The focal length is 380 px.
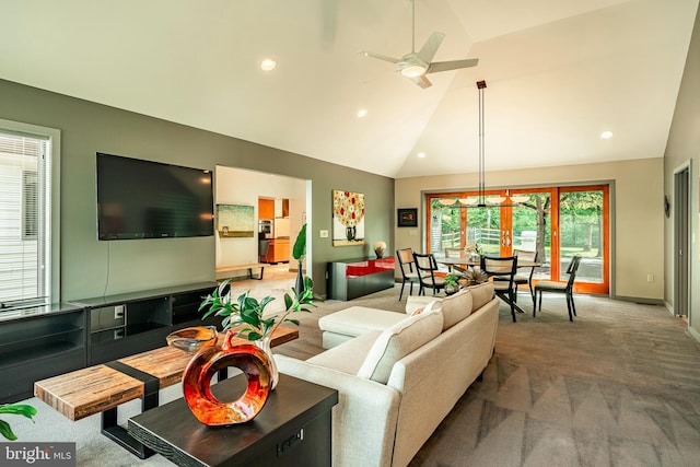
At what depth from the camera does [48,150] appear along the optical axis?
336 centimetres

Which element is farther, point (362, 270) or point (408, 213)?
point (408, 213)

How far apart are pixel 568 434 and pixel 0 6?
15.6 ft

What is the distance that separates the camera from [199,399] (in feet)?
4.63

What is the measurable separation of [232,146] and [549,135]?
5349mm

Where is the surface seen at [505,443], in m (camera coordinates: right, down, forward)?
(0.96, 1.29, 2.32)

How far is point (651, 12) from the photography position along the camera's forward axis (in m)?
4.32

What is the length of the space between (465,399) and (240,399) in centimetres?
205

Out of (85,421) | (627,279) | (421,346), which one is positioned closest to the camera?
(421,346)

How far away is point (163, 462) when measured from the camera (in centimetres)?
221

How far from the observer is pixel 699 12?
4133mm

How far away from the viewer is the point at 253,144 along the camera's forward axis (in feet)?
17.6

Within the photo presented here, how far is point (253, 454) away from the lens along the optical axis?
1.29m

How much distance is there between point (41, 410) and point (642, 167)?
28.7 ft

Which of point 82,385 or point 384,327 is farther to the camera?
point 384,327

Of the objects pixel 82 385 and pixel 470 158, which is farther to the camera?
pixel 470 158

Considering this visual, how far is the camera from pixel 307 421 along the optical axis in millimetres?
1555

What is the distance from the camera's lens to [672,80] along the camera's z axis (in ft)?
17.0

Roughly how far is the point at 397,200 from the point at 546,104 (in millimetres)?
3927

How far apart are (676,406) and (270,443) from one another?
3128 mm

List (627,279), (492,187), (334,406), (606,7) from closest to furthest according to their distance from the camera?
(334,406) < (606,7) < (627,279) < (492,187)

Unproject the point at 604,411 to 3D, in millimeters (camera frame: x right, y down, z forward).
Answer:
(1841, 1291, 2742)

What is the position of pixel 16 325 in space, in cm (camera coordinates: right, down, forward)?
(-277, 76, 315)
